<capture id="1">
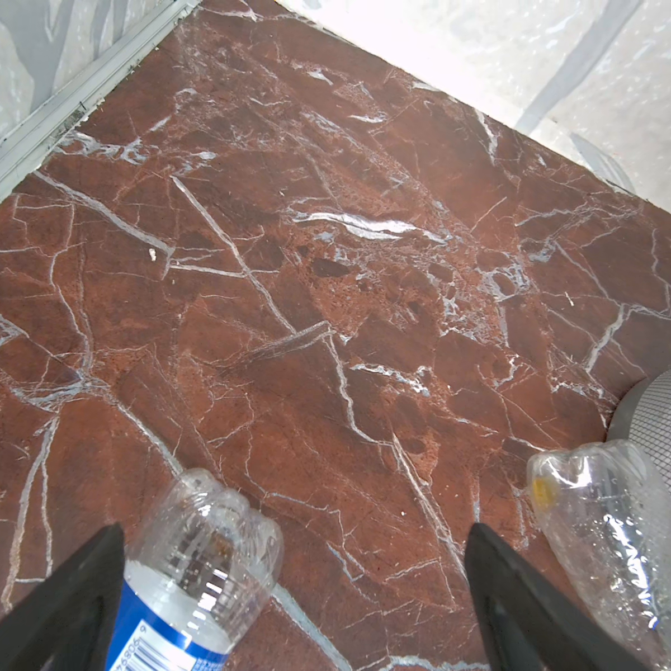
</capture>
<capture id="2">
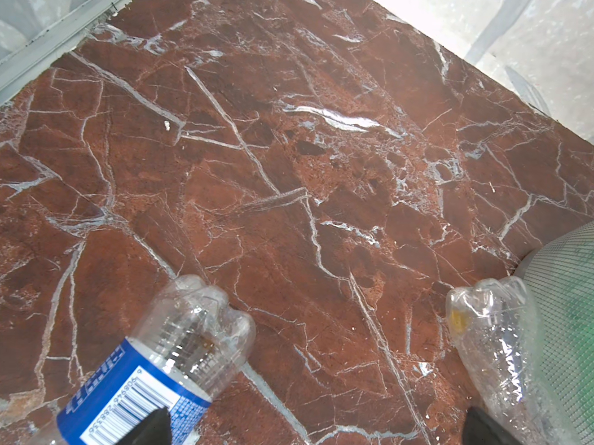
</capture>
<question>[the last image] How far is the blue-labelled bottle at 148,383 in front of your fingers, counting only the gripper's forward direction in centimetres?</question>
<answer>Approximately 4.1 cm</answer>
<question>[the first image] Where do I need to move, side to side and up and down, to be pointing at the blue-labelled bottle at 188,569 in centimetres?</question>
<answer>Left 4.0 cm, then down 5.6 cm</answer>
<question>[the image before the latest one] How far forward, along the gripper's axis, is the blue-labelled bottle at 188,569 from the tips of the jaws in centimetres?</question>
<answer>Approximately 3.3 cm</answer>
